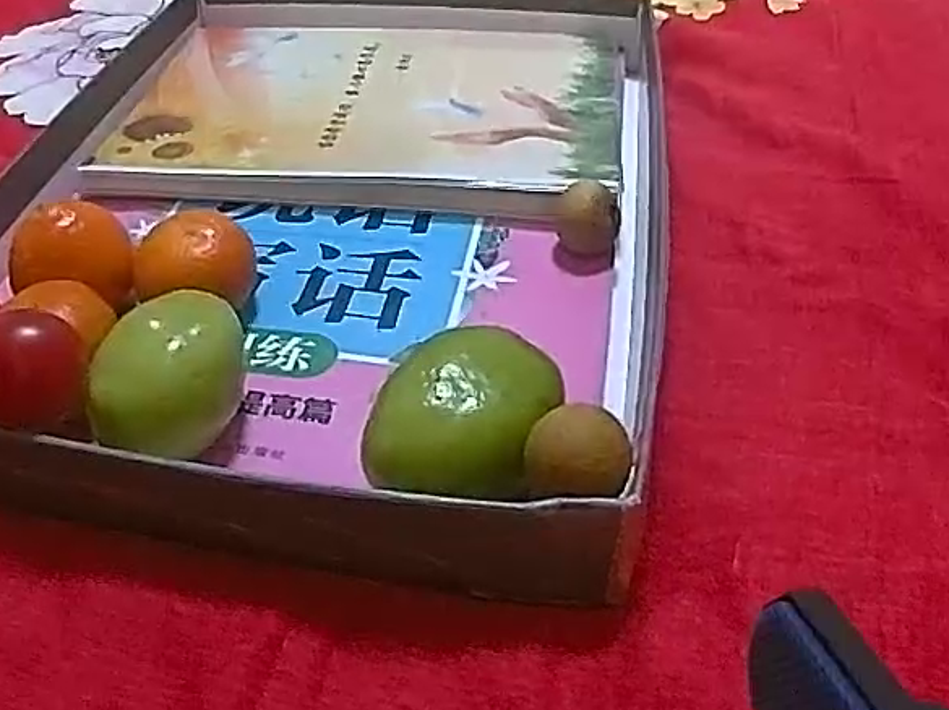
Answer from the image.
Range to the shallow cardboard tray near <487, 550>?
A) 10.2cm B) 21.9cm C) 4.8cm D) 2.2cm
B)
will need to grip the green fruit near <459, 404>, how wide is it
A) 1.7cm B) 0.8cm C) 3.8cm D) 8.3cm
C)
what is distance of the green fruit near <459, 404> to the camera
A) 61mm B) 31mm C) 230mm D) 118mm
C)
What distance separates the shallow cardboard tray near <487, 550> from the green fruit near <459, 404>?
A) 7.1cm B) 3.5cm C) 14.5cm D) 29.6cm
B)
